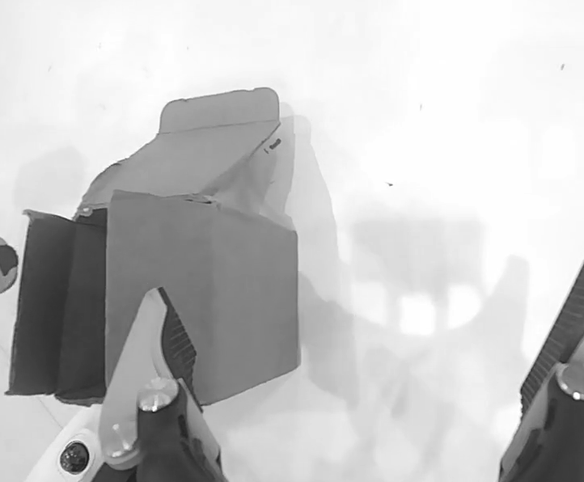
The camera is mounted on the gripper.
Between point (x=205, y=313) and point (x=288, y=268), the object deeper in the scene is point (x=288, y=268).
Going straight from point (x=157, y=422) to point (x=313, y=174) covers 17.7 centimetres.
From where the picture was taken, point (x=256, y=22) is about 26.6 centimetres away.
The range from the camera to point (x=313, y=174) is 23.5 centimetres.
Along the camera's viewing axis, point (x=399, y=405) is 19.6 centimetres out.
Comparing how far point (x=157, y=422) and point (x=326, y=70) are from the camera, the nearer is point (x=157, y=422).
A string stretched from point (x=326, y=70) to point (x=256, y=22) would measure 6.4 centimetres.
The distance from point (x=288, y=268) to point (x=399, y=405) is 9.5 centimetres.
